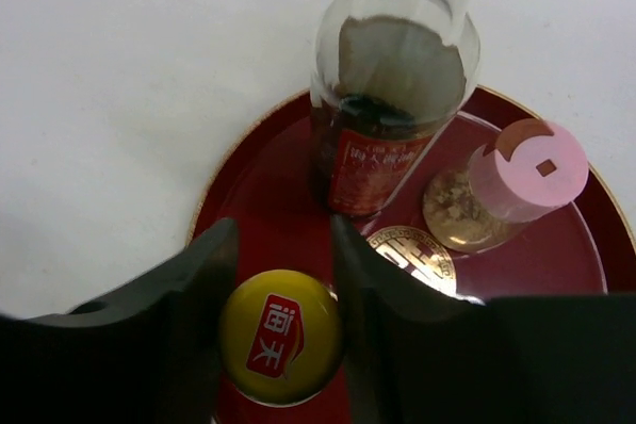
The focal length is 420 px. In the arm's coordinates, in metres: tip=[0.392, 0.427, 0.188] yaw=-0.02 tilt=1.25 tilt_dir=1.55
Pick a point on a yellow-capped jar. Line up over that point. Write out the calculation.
Yellow-capped jar: at (279, 322)
Going straight down, the gripper lands at: (294, 282)
Error right in the picture ≈ 0.001 m
Error up in the picture ≈ -0.034 m
Picture right, in the arm's axes = (cos(yaw), sin(yaw)) = (cos(-0.02), sin(-0.02)) = (1.000, -0.020)
Picture up, in the arm's axes = (-sin(yaw), cos(yaw)) = (0.020, 1.000)
Move = error right · picture right + error up · picture up = 0.001 · (1.000, -0.020) + (-0.034) · (0.020, 1.000) = (0.000, -0.034) m
Target = tip + move = (0.392, 0.427) + (0.000, -0.034) = (0.392, 0.393) m
Length of the move = √(0.000² + (-0.034)²) = 0.034 m
Lined up to begin with (within 0.02 m)? 0.034 ≥ 0.02, so no
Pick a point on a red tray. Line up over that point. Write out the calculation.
Red tray: at (577, 250)
Going straight down, the gripper lands at: (294, 282)
Error right in the picture ≈ 0.203 m
Error up in the picture ≈ 0.017 m
Picture right, in the arm's axes = (cos(yaw), sin(yaw)) = (cos(-0.02), sin(-0.02)) = (1.000, -0.020)
Picture up, in the arm's axes = (-sin(yaw), cos(yaw)) = (0.020, 1.000)
Move = error right · picture right + error up · picture up = 0.203 · (1.000, -0.020) + 0.017 · (0.020, 1.000) = (0.203, 0.013) m
Target = tip + move = (0.392, 0.427) + (0.203, 0.013) = (0.595, 0.440) m
Length of the move = √(0.203² + 0.013²) = 0.203 m
Lined up to begin with (within 0.02 m)? 0.203 ≥ 0.02, so no
